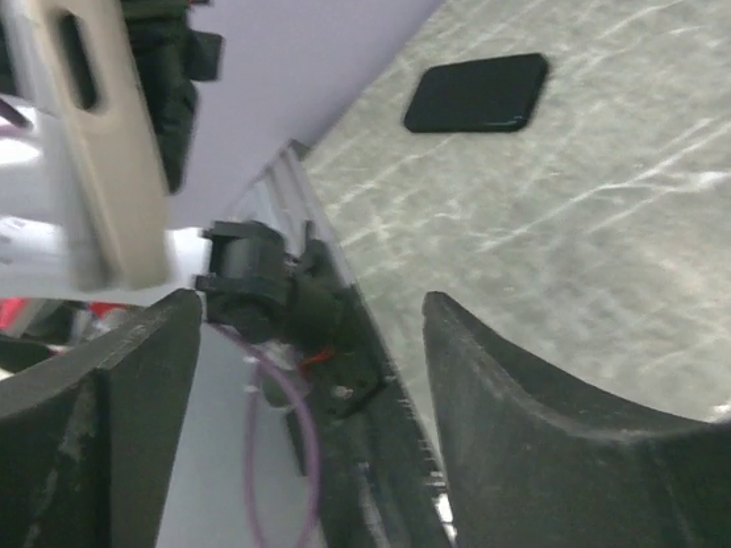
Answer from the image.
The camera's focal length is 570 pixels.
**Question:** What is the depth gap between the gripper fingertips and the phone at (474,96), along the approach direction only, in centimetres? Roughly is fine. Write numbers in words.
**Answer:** thirty-six centimetres

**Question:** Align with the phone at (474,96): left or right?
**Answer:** right

